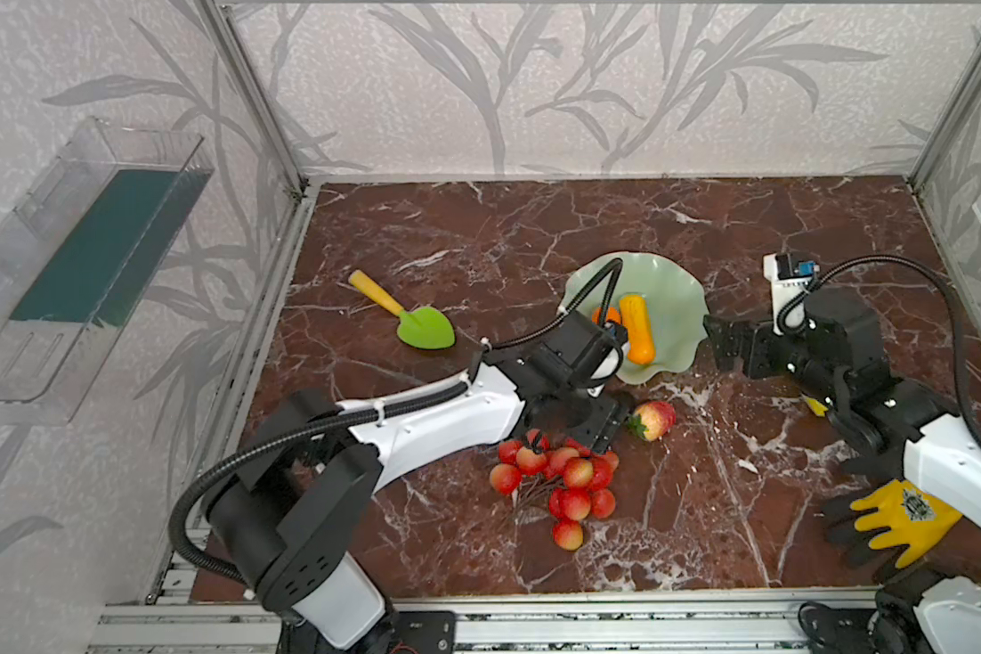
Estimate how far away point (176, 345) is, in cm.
92.7
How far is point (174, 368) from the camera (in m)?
0.926
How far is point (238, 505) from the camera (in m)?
0.469
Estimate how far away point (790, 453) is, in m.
0.909
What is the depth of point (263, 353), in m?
1.022
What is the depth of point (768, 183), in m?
1.248
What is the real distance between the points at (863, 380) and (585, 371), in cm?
27.9
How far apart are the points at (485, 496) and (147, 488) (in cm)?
44.5
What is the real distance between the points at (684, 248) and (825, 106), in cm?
36.2
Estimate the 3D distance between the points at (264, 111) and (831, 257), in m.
1.000
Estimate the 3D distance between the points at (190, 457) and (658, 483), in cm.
67.7
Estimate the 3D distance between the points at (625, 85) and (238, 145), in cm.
65.5
